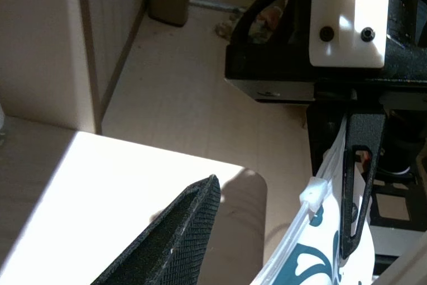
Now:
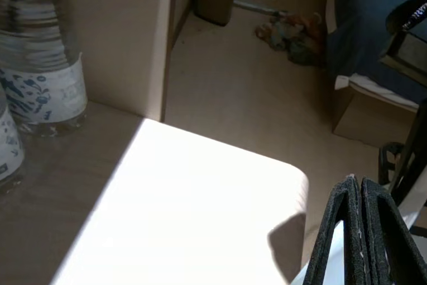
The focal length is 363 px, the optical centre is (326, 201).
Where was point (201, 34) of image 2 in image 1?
[158, 37]
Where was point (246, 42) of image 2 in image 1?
[207, 42]
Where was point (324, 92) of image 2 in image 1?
hidden
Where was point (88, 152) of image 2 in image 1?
[11, 174]
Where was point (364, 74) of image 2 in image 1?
hidden
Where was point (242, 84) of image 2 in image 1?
[205, 85]
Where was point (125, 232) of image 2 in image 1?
[59, 258]
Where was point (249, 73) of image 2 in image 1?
[212, 74]
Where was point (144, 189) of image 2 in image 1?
[80, 208]
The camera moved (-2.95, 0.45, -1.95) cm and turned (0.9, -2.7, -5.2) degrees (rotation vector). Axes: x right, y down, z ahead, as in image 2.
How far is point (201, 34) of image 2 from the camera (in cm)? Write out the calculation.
Same point in image 1: (158, 37)
Lens distortion: small
Corrected for the turn = (158, 37) rotated by (-0.9, 2.7, 5.2) degrees = (194, 34)
Disparity in x = 194 - 201 = -7 px, too small to triangulate
Depth by eye ~ 182.2 cm
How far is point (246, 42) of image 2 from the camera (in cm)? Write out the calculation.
Same point in image 1: (207, 42)
Lens distortion: small
Corrected for the turn = (207, 42) rotated by (-0.9, 2.7, 5.2) degrees = (241, 42)
Disparity in x = 241 - 246 = -5 px, too small to triangulate
Depth by eye ~ 192.9 cm
